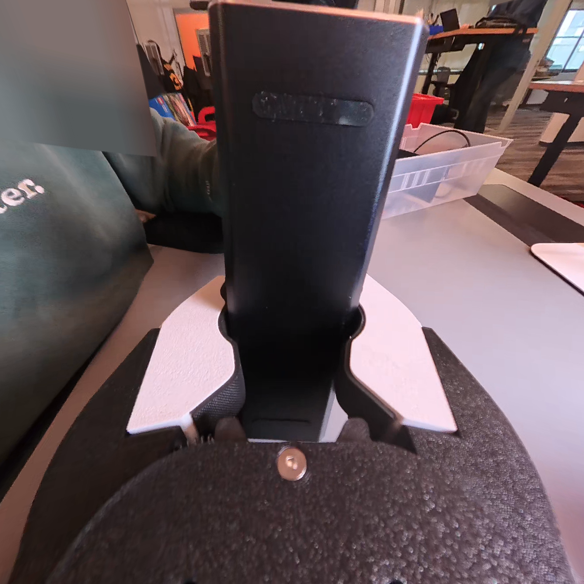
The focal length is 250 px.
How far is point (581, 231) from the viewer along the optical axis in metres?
0.401

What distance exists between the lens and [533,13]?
220.6 centimetres

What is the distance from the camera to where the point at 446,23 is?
259.1 cm

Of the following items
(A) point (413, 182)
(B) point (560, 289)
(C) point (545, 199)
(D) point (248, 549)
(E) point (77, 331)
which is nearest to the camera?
(D) point (248, 549)

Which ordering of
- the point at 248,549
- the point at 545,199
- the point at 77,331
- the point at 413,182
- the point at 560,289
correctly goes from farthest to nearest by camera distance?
1. the point at 545,199
2. the point at 413,182
3. the point at 560,289
4. the point at 77,331
5. the point at 248,549

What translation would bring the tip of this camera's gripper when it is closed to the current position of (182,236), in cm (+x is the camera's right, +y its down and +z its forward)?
(-16.3, -7.6, 22.4)

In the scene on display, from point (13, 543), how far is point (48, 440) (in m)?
0.057

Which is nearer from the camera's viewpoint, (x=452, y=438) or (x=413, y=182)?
(x=452, y=438)

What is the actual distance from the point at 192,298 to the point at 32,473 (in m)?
0.192

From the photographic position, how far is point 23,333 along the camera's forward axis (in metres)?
0.184

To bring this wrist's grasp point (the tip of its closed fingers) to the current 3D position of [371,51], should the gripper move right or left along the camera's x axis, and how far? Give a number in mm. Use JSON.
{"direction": "right", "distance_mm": 17}

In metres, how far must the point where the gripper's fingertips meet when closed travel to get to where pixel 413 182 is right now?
0.376

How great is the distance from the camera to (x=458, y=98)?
287.2 centimetres

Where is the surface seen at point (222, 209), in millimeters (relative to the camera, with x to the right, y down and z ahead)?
(-20, -24, 71)

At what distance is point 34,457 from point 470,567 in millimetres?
262

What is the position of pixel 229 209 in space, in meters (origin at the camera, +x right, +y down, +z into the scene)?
(-0.018, -0.023, 0.069)

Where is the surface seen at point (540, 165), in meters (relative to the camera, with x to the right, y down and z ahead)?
(1.886, -0.956, 1.858)

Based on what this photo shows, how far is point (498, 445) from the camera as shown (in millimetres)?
56

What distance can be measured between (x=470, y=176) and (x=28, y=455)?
2.262ft

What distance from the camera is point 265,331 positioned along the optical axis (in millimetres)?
92

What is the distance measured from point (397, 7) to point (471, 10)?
136.5 centimetres

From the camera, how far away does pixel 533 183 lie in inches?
76.28

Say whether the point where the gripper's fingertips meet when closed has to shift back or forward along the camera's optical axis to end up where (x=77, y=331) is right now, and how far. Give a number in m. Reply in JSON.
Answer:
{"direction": "forward", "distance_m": 0.077}

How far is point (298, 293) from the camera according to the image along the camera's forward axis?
84 mm

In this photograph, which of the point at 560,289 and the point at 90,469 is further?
the point at 560,289

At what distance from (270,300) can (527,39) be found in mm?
3975
